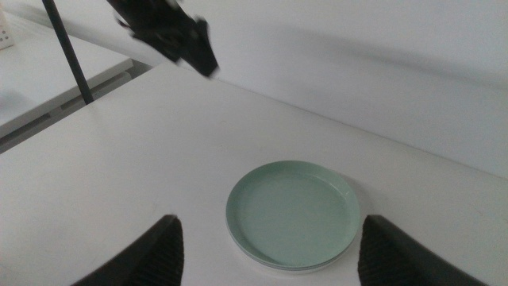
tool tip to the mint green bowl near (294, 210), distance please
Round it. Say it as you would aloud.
Forty-one centimetres
